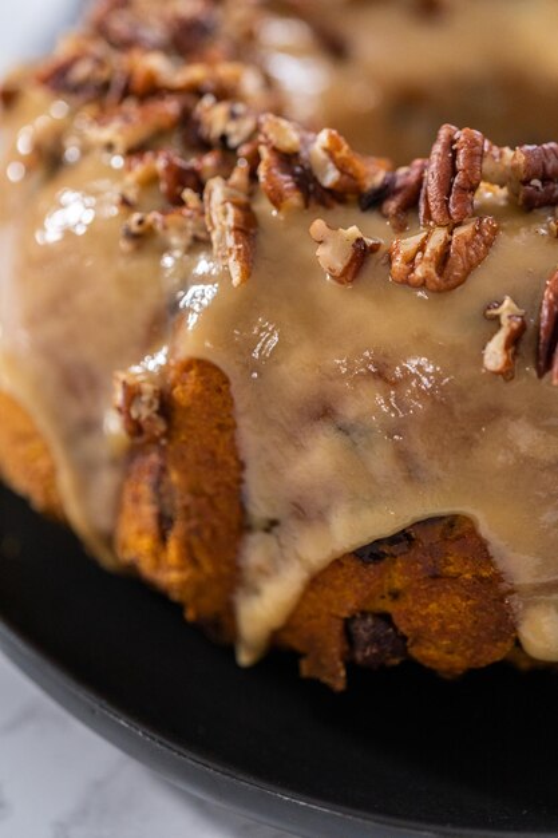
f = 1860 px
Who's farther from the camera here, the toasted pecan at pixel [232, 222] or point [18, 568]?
Point [18, 568].
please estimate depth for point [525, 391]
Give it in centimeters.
Point [525, 391] sits about 28 centimeters away.
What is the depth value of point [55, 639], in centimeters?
The camera is 32 centimeters from point [55, 639].
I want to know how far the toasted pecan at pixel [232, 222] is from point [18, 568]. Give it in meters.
Looks like 0.08 meters.
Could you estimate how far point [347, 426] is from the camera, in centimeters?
It's 29 centimeters away.
